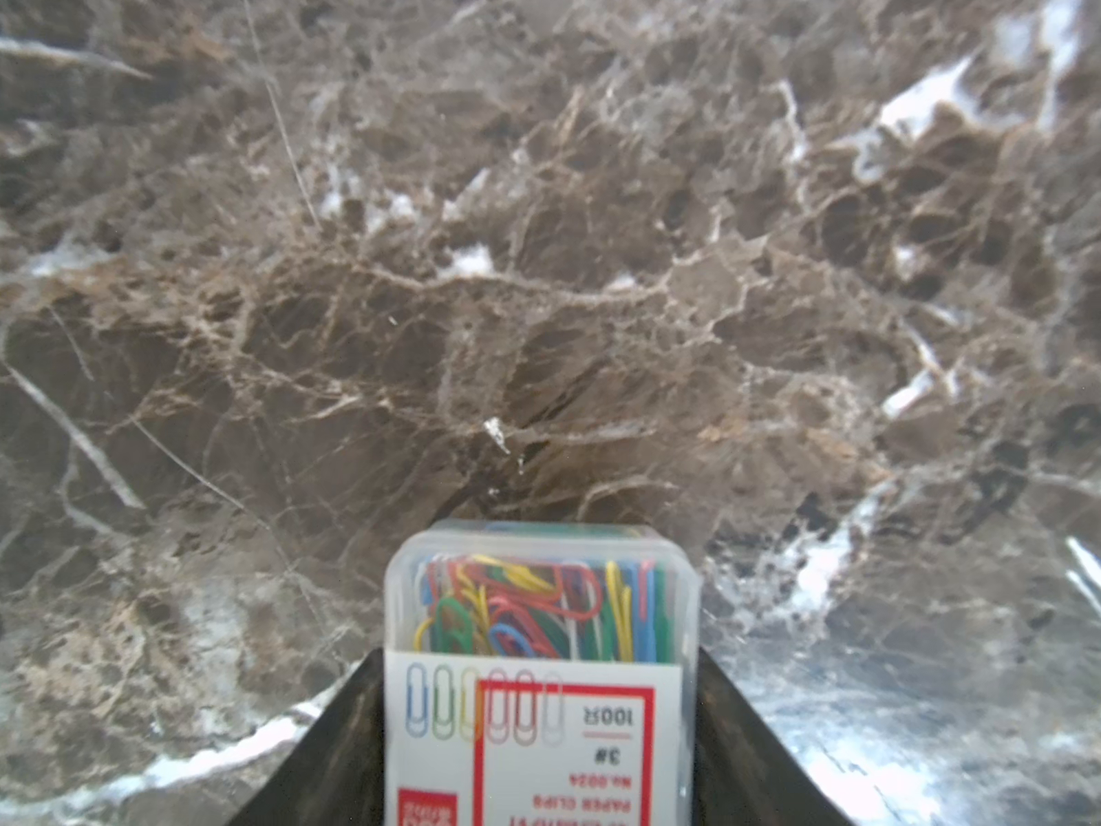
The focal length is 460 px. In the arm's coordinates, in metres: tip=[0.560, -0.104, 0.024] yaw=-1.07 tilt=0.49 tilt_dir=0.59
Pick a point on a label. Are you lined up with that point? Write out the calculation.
Label: at (515, 741)
Where the gripper would land: (536, 673)
Error right in the picture ≈ -0.003 m
Error up in the picture ≈ 0.001 m
Picture right, in the arm's axes = (cos(yaw), sin(yaw)) = (cos(-1.07), sin(-1.07)) = (0.480, -0.877)
Picture up, in the arm's axes = (-sin(yaw), cos(yaw)) = (0.877, 0.480)
Move = error right × picture right + error up × picture up = -0.003 × (0.480, -0.877) + 0.001 × (0.877, 0.480) = (-0.001, 0.003) m
Goal = tip + move = (0.560, -0.104) + (-0.001, 0.003) = (0.559, -0.101) m
Length of the move = √((-0.001)² + 0.003²) = 0.003 m
Lined up (within 0.02 m)? 0.003 < 0.02, so yes
